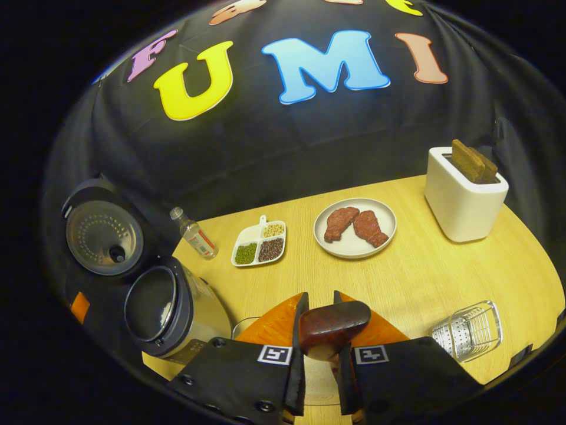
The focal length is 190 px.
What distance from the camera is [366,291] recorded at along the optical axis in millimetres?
292

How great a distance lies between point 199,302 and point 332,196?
49.6 centimetres

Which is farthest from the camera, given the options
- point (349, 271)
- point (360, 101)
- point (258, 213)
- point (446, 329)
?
point (258, 213)

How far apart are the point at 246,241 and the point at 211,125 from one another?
433mm

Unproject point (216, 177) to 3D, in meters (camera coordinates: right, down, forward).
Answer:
(-0.248, -0.140, 0.650)

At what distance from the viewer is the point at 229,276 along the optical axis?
1.507ft

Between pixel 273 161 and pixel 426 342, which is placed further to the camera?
pixel 273 161

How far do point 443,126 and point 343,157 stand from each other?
1.455ft

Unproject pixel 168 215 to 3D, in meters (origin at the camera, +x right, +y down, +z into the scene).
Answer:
(-0.549, 0.013, 0.775)

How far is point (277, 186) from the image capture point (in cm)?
66.2

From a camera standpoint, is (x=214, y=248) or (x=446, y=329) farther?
(x=214, y=248)

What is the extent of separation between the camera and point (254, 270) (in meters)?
0.446

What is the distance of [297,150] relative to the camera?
57.4 centimetres

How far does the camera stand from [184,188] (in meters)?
0.682

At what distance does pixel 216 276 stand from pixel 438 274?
53.0cm

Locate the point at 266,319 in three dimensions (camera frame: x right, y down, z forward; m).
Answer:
(-0.014, 0.077, 0.104)

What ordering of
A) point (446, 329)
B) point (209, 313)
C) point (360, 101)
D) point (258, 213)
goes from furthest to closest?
1. point (258, 213)
2. point (360, 101)
3. point (209, 313)
4. point (446, 329)

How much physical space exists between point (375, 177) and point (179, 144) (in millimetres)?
726

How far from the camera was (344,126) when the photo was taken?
0.508m

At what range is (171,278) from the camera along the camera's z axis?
0.281 meters

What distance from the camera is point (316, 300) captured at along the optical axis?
32.1 centimetres

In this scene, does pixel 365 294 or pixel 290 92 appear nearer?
pixel 365 294

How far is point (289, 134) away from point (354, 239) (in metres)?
0.402
